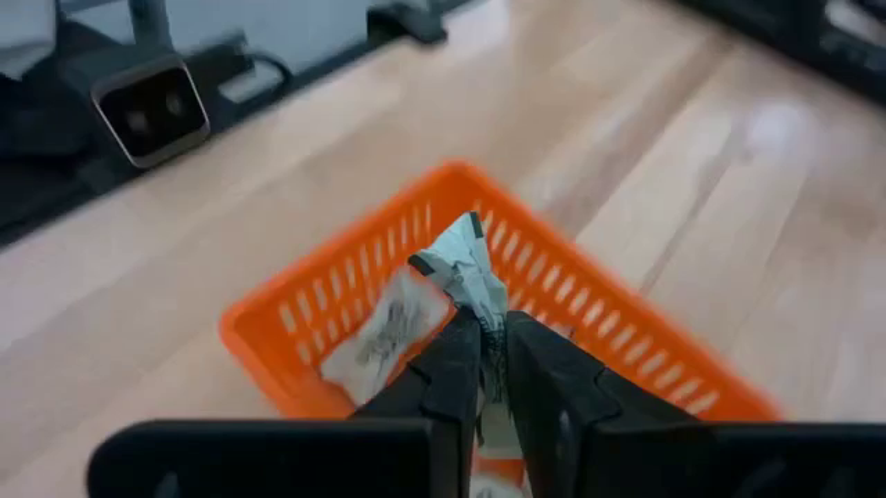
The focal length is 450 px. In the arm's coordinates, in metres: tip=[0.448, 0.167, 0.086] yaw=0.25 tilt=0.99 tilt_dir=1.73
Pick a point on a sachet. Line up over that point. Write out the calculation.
Sachet: at (457, 270)
Going straight down, the gripper lands at: (438, 428)
Error right in the image ≈ -0.009 m, ignoring height (the point only appears right of the landing spot because of the viewpoint)
Error up in the image ≈ 0.013 m
Image right, in the arm's axes = (cos(yaw), sin(yaw)) = (cos(0.25), sin(0.25)) = (0.969, 0.247)
Image up, in the arm's axes = (-sin(yaw), cos(yaw)) = (-0.247, 0.969)
Move = error right * image right + error up * image up = -0.009 * (0.969, 0.247) + 0.013 * (-0.247, 0.969) = (-0.012, 0.010) m
New position = tip + move = (0.448, 0.167) + (-0.012, 0.010) = (0.436, 0.177) m
Length of the move = sqrt((-0.012)^2 + 0.010^2) = 0.016 m
Lined up already (within 0.02 m)? 0.016 < 0.02, so yes
